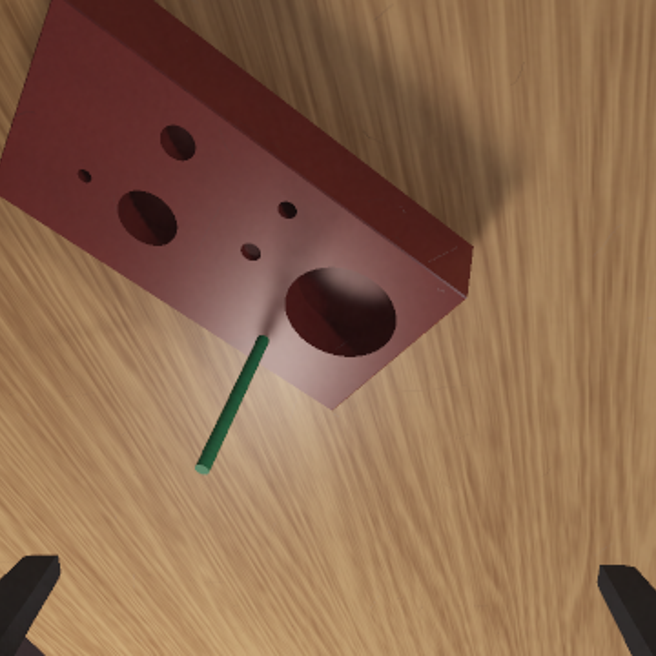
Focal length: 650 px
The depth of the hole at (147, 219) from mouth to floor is 1.2cm.
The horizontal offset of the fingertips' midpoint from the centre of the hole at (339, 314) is 4.4cm.
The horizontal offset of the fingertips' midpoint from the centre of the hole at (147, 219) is 9.0cm.
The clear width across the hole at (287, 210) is 0.6cm.
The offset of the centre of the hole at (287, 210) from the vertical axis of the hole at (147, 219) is 5.0cm.
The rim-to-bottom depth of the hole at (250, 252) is 0.3cm.
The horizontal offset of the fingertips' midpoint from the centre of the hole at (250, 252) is 5.6cm.
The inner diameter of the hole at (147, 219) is 2.1cm.
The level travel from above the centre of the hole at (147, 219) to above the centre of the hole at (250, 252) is 3.7cm.
